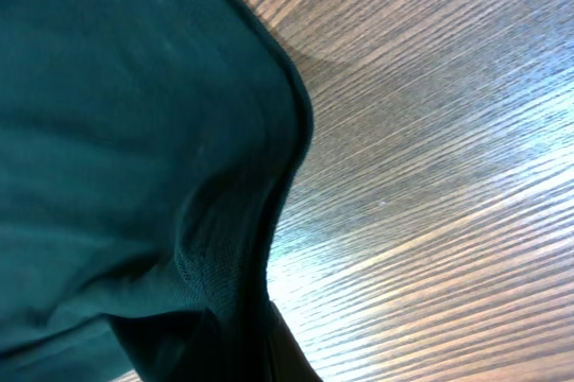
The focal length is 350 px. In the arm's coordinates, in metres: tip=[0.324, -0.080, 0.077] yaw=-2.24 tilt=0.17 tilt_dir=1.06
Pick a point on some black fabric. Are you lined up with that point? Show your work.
Black fabric: at (113, 117)
Spot straight below the gripper: (277, 186)
Offset right in the picture ~ -0.083 m
Offset up in the picture ~ 0.030 m
Picture right, in the arm's axes = (cos(yaw), sin(yaw)) = (cos(-2.24), sin(-2.24)) = (-0.620, -0.784)
Picture up, in the arm's axes = (-sin(yaw), cos(yaw)) = (0.784, -0.620)
Move = offset right * picture right + offset up * picture up = -0.083 * (-0.620, -0.784) + 0.030 * (0.784, -0.620) = (0.075, 0.046) m
Goal = tip + move = (0.324, -0.080) + (0.075, 0.046) = (0.399, -0.034) m
Length of the move = sqrt(0.075**2 + 0.046**2) = 0.088 m
Lined up (within 0.02 m)? 0.088 >= 0.02, so no
